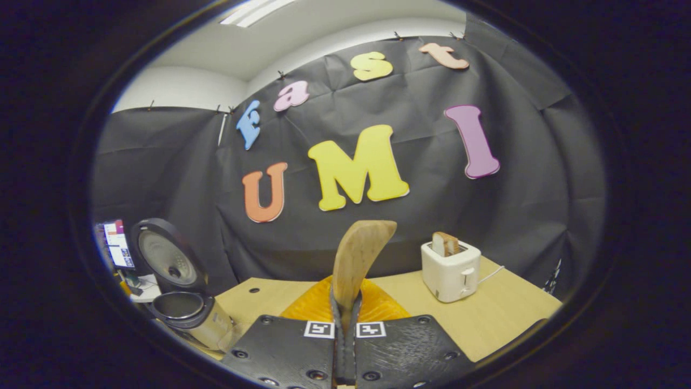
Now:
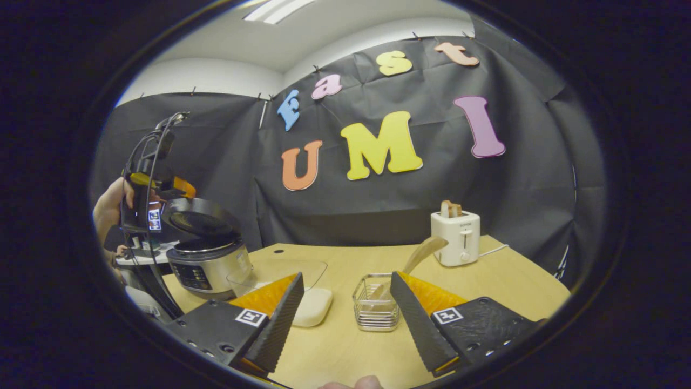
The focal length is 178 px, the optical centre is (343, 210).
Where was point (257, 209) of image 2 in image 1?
[223, 240]
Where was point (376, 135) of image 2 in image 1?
[351, 155]
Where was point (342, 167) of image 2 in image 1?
[312, 195]
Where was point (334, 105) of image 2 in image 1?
[299, 118]
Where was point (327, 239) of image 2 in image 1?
[304, 276]
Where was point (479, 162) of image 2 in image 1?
[473, 183]
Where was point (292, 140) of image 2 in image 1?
[253, 162]
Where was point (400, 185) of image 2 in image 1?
[383, 213]
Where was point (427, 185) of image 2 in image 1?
[414, 212]
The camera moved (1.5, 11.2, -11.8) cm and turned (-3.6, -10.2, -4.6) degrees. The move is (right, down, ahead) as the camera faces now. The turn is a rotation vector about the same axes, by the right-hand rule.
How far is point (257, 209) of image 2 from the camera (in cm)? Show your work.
Same point in image 1: (223, 240)
Lens distortion: too large to triangulate
Depth ≈ 123.9 cm
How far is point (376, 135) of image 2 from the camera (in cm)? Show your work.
Same point in image 1: (351, 155)
Lens distortion: too large to triangulate
Depth ≈ 73.2 cm
